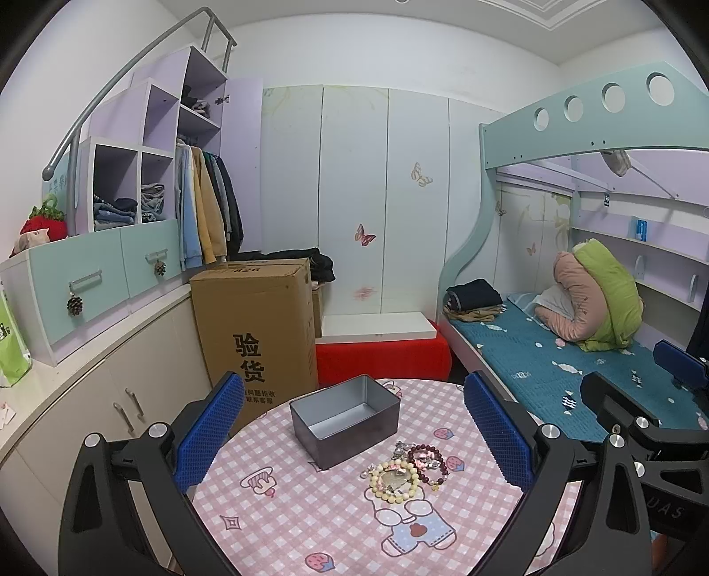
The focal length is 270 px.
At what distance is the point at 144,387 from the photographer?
0.614 m

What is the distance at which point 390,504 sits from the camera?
0.271 metres

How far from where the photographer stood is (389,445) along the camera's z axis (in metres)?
0.376

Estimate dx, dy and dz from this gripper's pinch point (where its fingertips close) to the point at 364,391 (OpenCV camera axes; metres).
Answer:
(0.014, 0.132, 0.336)

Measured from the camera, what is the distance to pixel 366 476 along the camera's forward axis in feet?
1.044

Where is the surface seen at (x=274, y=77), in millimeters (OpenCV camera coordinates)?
(-522, -1399, 1269)

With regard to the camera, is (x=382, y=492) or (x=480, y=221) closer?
(x=382, y=492)

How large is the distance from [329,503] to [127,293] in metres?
0.869

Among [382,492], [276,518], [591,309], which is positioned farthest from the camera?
[591,309]

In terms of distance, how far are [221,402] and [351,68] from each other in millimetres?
1918

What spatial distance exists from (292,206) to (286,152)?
34.5 cm

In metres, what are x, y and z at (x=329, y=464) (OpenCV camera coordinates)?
(-0.037, 0.233, 0.332)

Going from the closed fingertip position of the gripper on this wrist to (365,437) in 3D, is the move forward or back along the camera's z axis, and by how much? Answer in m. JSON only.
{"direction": "forward", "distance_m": 0.228}

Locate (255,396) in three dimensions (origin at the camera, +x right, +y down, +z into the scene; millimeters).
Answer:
(-433, 427, 1076)

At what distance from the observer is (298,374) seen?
3.466ft

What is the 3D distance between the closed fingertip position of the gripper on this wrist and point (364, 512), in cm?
26.5

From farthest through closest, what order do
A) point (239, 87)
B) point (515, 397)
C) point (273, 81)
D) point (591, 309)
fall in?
point (273, 81) → point (239, 87) → point (591, 309) → point (515, 397)

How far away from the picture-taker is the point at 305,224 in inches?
62.34

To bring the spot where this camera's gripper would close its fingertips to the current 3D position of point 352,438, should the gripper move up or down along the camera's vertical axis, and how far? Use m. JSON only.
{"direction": "down", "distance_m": 0.160}

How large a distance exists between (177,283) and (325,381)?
93.4 centimetres

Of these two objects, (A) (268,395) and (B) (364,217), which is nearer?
(A) (268,395)

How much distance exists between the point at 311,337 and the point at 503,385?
852mm

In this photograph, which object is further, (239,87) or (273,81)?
(273,81)

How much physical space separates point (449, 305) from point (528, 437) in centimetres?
163.3

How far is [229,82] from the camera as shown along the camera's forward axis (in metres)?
1.159

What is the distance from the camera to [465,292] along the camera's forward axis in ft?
5.082

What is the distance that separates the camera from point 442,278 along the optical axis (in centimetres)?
171.6
